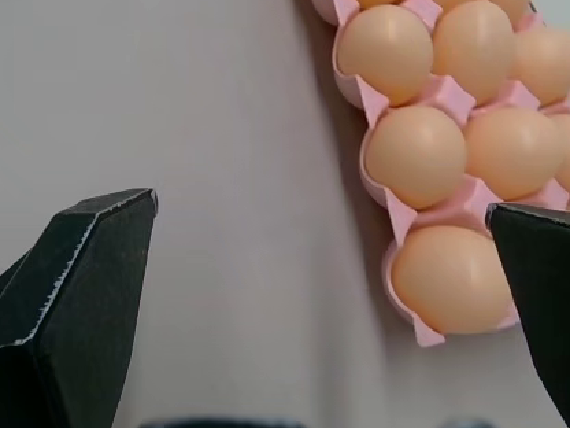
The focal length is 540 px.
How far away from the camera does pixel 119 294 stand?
83mm

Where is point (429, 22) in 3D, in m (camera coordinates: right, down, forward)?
(0.065, -0.086, 0.238)

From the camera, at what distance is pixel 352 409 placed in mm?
201

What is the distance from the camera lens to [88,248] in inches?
2.77

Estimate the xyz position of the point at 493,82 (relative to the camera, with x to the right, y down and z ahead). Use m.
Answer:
(0.094, -0.059, 0.238)

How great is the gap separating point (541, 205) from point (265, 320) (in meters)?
0.13

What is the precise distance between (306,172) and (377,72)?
0.166ft

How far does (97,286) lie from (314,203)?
157mm

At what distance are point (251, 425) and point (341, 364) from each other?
0.16 meters

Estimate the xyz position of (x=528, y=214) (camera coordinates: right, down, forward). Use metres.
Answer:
(0.041, 0.000, 0.090)

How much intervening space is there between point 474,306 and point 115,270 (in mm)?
146

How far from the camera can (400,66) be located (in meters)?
0.21

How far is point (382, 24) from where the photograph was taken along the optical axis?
0.692 feet

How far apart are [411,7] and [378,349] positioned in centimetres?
14.8

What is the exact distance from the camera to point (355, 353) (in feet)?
0.69

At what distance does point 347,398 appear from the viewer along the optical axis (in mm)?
202

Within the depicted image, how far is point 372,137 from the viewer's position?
21.1 centimetres

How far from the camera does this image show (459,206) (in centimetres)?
21.6
